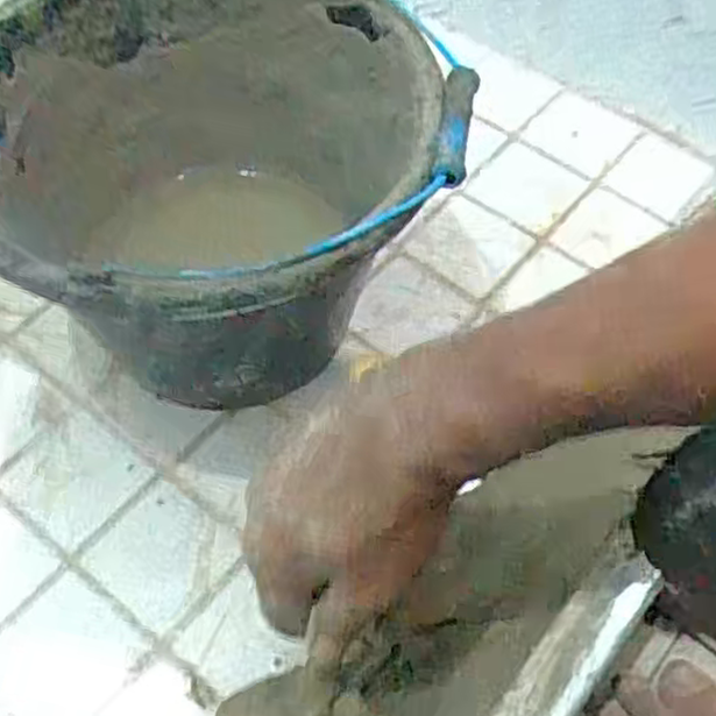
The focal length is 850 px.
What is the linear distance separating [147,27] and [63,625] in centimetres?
38.2

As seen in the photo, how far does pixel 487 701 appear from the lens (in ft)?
1.489

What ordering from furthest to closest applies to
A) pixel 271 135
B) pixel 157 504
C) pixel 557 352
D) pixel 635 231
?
pixel 635 231, pixel 271 135, pixel 157 504, pixel 557 352

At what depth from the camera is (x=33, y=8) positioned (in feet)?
1.695

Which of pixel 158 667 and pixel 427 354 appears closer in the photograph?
pixel 427 354

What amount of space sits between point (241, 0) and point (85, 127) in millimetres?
136

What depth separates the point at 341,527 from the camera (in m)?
0.337

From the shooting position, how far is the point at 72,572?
1.736 feet

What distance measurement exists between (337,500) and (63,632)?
26.3 centimetres

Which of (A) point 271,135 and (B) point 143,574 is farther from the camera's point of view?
(A) point 271,135

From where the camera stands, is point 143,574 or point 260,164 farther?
point 260,164

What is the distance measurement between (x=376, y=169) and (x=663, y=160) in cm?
27.5

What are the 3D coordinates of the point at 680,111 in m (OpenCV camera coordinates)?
(0.271, -0.207, 0.721)

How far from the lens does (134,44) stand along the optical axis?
0.561 metres

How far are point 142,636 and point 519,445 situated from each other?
0.982 feet

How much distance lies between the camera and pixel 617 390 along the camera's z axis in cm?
31.0

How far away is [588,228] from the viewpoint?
2.254ft

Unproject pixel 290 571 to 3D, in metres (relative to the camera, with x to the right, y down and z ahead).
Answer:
(-0.029, 0.091, 0.357)

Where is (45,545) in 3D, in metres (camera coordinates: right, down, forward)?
(-0.200, 0.120, 0.536)

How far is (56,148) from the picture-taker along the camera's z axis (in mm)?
568

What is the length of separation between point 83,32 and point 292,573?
38.3cm

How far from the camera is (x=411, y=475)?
0.325m

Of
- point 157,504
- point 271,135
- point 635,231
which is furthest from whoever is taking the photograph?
point 635,231
